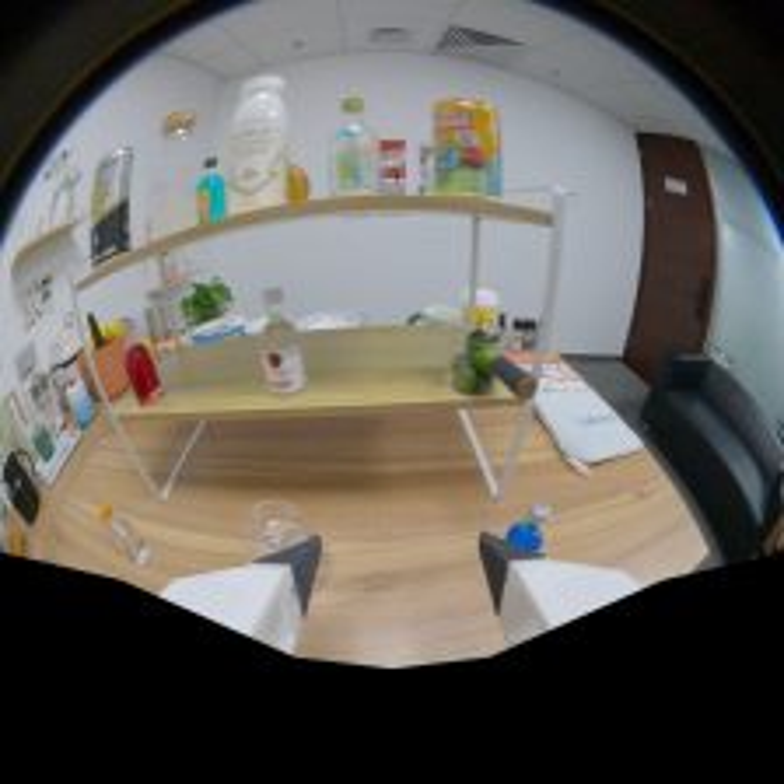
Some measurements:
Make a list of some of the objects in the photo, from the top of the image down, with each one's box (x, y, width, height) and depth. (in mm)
small clear bottle: [329, 98, 53, 98]; 176 mm
blue bottle: [196, 158, 32, 66]; 254 mm
two-tier wooden shelf rack: [70, 186, 497, 314]; 322 mm
small clear bottle: [259, 287, 49, 109]; 249 mm
small clear bottle: [508, 318, 17, 36]; 721 mm
red bottle: [126, 343, 38, 63]; 249 mm
white book: [536, 364, 108, 102]; 454 mm
clear glass bowl: [242, 500, 70, 60]; 282 mm

